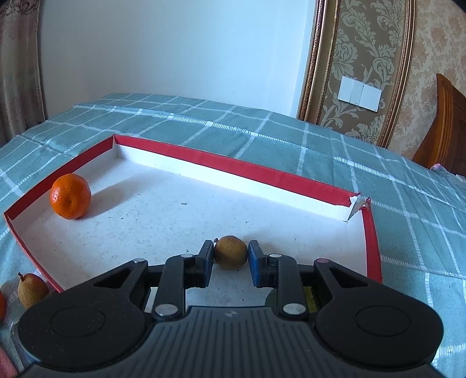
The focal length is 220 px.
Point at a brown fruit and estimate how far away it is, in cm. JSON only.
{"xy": [230, 251], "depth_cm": 13.1}
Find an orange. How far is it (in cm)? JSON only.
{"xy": [70, 193], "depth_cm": 15.9}
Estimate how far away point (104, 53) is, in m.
0.652
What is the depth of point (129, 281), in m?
0.068
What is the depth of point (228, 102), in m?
0.767
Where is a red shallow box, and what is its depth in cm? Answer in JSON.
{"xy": [160, 198], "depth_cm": 21.6}
